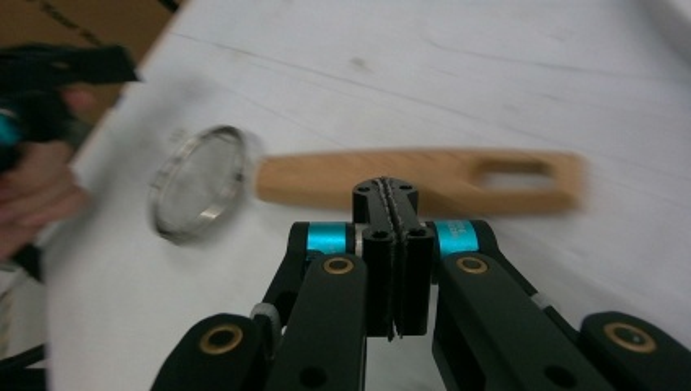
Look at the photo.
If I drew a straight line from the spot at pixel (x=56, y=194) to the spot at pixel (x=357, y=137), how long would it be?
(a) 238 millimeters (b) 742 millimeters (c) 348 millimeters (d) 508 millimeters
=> (a) 238 millimeters
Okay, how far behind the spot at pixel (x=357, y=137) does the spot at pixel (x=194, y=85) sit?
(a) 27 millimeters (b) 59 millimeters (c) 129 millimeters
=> (c) 129 millimeters
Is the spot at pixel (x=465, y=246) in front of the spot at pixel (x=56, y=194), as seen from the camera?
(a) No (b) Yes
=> (b) Yes
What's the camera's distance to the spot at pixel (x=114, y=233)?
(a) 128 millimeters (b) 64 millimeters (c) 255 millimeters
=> (c) 255 millimeters
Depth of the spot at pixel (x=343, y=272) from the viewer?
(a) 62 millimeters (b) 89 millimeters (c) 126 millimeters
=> (a) 62 millimeters
